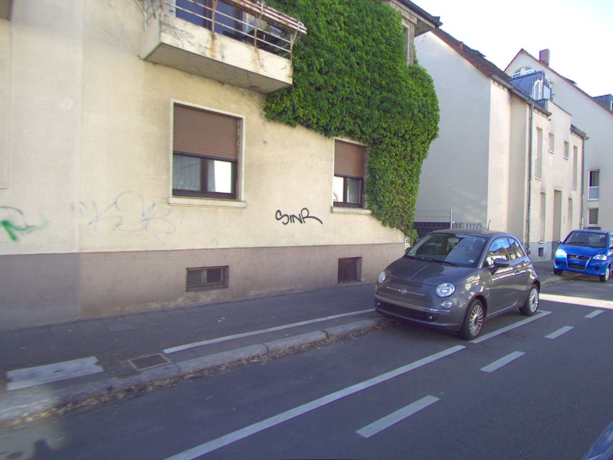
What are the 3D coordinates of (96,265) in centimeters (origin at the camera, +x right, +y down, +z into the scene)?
(-309, 50, 575)

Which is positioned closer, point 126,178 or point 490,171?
point 126,178

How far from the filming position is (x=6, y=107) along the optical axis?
5.05 m

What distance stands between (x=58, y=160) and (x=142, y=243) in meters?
1.60

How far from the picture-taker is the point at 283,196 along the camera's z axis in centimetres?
789

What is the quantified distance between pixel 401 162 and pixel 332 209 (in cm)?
241

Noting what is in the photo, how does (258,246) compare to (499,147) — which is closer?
(258,246)

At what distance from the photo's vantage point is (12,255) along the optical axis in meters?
5.15

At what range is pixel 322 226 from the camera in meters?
8.54

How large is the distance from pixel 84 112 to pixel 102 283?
2403mm

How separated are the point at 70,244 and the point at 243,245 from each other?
2.77m

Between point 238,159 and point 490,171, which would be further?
point 490,171

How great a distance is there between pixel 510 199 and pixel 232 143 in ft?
43.1

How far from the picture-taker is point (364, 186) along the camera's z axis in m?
9.59

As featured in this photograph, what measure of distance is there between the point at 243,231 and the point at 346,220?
2753 millimetres

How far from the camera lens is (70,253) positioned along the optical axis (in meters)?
5.55

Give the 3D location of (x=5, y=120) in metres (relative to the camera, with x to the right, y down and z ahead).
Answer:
(-3.86, -1.36, 5.06)

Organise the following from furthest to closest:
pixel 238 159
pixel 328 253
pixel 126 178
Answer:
pixel 328 253, pixel 238 159, pixel 126 178

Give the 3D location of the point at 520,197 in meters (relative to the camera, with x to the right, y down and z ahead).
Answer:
(8.93, -1.30, 15.47)

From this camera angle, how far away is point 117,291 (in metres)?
5.93

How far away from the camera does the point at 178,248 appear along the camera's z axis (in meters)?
6.52

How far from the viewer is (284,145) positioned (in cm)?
781

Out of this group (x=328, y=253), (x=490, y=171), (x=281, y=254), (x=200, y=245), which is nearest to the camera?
(x=200, y=245)
